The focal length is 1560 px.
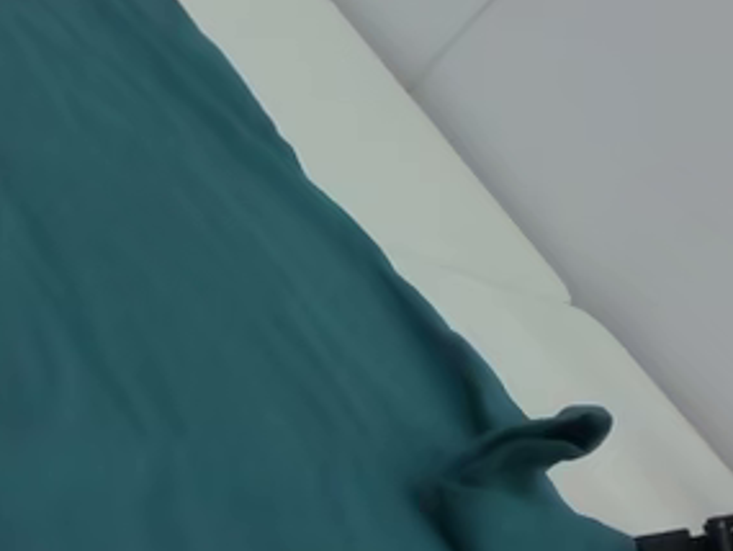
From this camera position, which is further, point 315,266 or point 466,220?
point 466,220

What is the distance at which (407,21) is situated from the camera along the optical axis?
3.324ft

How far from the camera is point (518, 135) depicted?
3.169ft

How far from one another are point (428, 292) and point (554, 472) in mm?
109

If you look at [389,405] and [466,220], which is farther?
[466,220]

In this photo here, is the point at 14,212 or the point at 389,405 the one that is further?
the point at 389,405

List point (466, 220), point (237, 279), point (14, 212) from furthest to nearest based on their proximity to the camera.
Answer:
point (466, 220) > point (237, 279) > point (14, 212)

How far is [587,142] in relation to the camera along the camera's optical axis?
3.085ft

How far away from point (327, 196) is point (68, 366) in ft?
0.92

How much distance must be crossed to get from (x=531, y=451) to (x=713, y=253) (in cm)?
37.4

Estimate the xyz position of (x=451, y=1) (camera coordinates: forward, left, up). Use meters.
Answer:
(0.995, -0.053, 0.173)

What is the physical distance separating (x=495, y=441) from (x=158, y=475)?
0.587 ft

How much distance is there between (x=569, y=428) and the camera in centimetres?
55.1

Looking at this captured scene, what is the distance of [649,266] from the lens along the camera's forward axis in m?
0.92

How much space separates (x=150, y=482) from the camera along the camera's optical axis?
401mm

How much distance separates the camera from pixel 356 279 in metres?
0.64

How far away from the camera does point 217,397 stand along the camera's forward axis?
468 millimetres

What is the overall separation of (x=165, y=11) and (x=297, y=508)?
324 millimetres

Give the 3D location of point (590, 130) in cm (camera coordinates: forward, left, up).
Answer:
(93.9, -13.1, 8.6)

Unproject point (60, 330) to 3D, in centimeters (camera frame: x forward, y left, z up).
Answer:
(42.7, 8.4, -1.5)

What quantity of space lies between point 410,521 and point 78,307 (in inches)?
5.24

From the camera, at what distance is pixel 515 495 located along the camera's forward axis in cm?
55.5

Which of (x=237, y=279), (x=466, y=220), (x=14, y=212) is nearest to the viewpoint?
(x=14, y=212)
